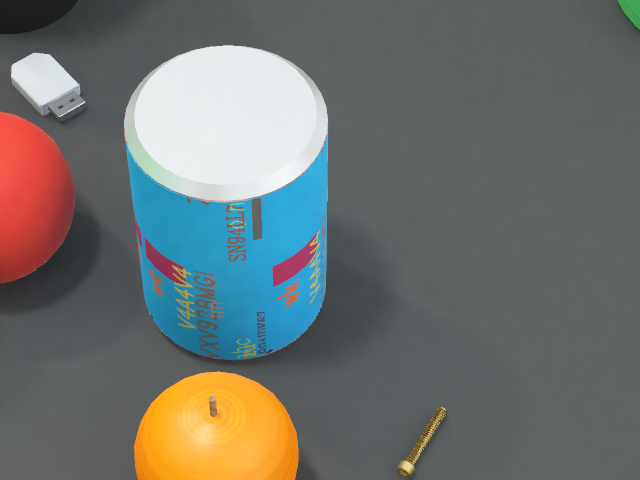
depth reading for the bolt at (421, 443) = 72 cm.
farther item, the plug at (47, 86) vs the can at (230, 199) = The plug.
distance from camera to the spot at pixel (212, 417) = 67 cm.
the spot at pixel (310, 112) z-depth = 68 cm.
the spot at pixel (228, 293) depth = 71 cm.
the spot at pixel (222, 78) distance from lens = 69 cm.
